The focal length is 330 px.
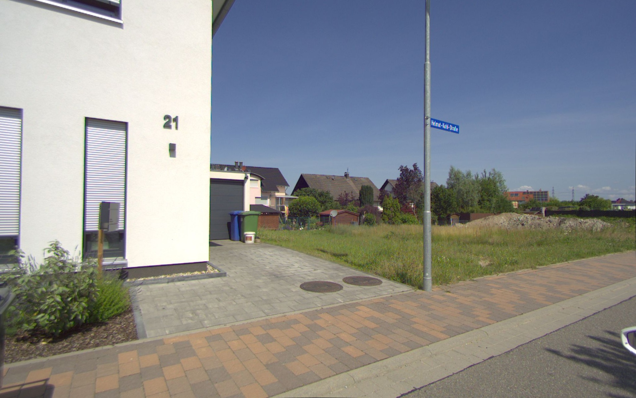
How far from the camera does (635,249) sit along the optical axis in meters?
11.0

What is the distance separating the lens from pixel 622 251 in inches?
412

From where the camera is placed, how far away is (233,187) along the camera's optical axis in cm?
1262

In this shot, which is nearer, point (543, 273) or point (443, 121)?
point (443, 121)

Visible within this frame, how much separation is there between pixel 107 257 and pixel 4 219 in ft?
4.62

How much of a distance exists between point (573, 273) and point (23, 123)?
34.4ft

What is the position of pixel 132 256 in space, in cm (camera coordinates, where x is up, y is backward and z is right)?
(-89, -553, -318)

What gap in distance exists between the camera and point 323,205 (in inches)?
2065

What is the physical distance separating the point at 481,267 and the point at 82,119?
8.23 m

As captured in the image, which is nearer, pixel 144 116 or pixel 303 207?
pixel 144 116

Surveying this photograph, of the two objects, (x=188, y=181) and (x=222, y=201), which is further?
(x=222, y=201)

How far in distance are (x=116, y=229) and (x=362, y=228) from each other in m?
27.6

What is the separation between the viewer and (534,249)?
10204 millimetres

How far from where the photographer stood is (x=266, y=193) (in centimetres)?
5599

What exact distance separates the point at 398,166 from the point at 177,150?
45.8 metres

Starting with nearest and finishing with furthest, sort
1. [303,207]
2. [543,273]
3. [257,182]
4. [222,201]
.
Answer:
1. [543,273]
2. [222,201]
3. [303,207]
4. [257,182]

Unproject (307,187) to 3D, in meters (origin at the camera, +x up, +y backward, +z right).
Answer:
(2.46, -58.84, -2.28)

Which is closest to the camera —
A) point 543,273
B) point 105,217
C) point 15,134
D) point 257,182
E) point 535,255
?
point 105,217

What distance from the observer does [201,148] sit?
20.3 ft

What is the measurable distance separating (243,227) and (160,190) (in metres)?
5.72

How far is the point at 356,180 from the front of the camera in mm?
70455

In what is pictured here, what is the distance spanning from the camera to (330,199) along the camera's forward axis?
57075 millimetres

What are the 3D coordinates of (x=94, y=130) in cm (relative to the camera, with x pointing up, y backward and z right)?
(112, -537, -372)
